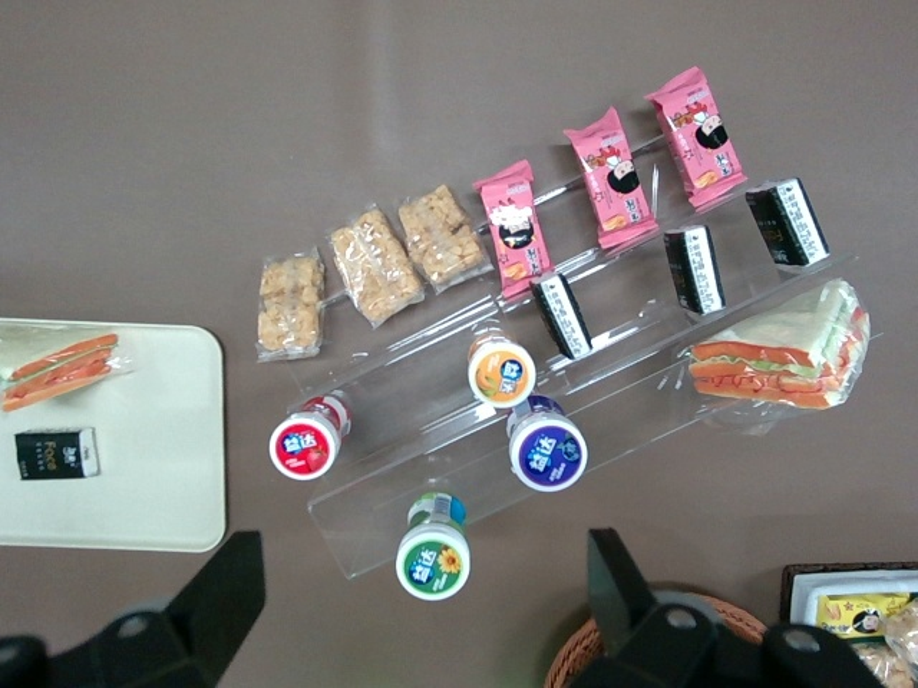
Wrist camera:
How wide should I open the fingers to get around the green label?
4.0 centimeters
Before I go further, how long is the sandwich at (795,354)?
12.6 centimeters
